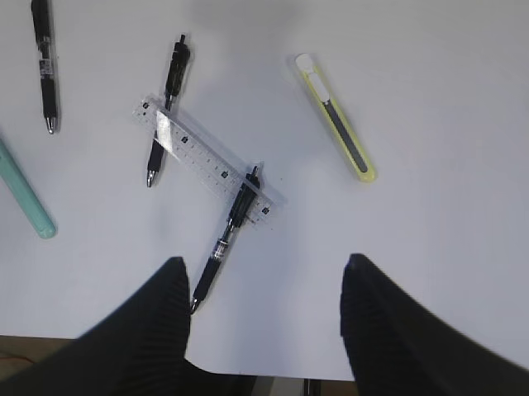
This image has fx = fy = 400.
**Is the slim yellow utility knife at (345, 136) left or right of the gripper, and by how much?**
7.8 centimetres to the right

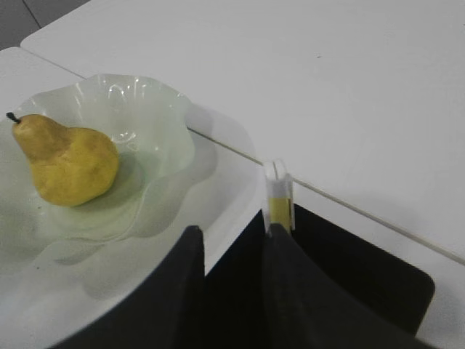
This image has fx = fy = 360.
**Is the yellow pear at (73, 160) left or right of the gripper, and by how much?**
12.3 centimetres to the left

